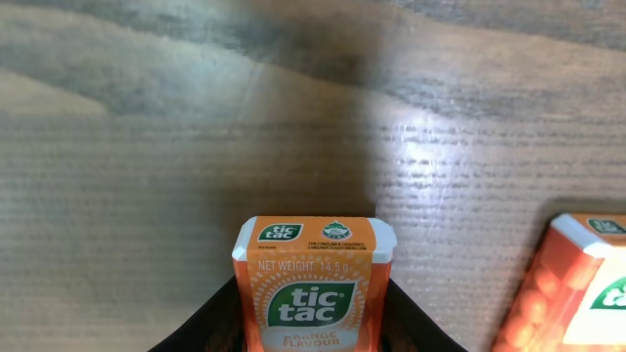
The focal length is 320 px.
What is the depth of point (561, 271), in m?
0.086
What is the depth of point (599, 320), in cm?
8.7
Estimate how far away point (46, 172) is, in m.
0.078
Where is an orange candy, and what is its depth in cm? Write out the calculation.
Pixel: (533, 301)
Edges: (533, 289), (533, 323)
Apparent size = 323 - 289 = 34 px
Physical size: about 1.0 cm
Depth = focal length * physical size / apparent size = 320 * 1.0 / 34 = 9.4 cm
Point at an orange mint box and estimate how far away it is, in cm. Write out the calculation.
Pixel: (311, 260)
Edges: (238, 284), (386, 284)
Apparent size = 386 - 238 = 148 px
Physical size: about 3.3 cm
Depth = focal length * physical size / apparent size = 320 * 3.3 / 148 = 7.1 cm
